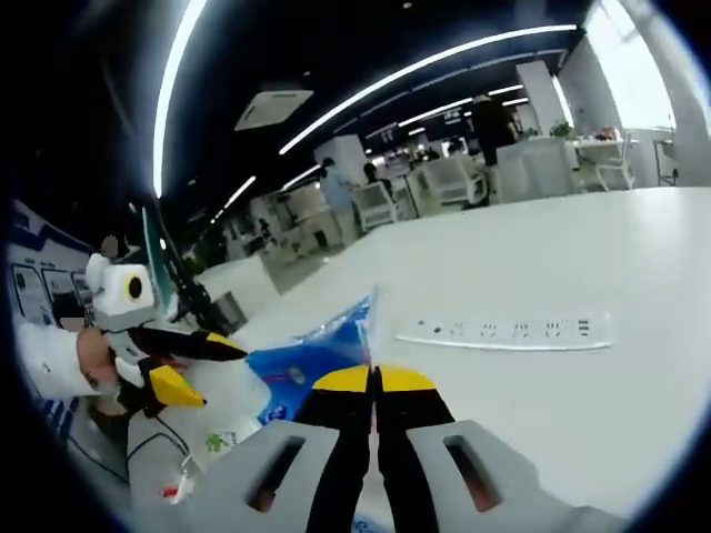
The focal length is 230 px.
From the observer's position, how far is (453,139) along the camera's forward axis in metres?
2.694

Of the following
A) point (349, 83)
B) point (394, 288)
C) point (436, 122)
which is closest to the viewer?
point (394, 288)

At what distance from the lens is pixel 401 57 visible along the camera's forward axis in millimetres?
2552

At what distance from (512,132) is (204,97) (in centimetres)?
339.4

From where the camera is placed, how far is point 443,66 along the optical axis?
330.6 cm

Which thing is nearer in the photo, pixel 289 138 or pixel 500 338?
pixel 500 338

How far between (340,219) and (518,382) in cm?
352.0

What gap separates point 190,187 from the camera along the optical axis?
3.779m

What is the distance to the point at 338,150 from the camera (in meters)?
4.976

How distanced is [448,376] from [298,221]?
4.993m

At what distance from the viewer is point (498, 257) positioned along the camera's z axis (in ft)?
1.344

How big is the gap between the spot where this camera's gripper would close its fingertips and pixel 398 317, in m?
0.249

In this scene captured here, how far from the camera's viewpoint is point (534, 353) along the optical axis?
7.55 inches

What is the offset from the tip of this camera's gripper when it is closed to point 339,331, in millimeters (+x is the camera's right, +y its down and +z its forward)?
(-29, -11, 11)

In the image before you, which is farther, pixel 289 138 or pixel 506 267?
pixel 289 138

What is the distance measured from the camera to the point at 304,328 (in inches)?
17.52

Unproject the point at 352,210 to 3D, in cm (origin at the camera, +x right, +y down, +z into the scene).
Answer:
(-23.0, -71.7, 344.8)

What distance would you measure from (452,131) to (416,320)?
121.94 inches

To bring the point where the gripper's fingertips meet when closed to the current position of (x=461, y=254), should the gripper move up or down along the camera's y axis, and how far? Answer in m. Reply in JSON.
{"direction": "up", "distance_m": 0.064}

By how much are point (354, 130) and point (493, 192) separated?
3.849 metres

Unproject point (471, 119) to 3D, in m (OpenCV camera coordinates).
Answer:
(1.069, -1.443, 1.959)

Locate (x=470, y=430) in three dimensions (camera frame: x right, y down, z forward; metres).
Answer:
(0.029, 0.049, 0.049)

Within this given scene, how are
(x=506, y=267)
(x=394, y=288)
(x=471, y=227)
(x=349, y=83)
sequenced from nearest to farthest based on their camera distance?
(x=506, y=267) < (x=394, y=288) < (x=471, y=227) < (x=349, y=83)

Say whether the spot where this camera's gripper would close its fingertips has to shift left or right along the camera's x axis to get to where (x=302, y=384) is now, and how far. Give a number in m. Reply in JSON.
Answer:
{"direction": "left", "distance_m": 0.056}

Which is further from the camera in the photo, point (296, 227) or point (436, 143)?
point (296, 227)

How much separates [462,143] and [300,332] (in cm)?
311.8

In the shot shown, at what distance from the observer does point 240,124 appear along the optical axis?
2520 millimetres
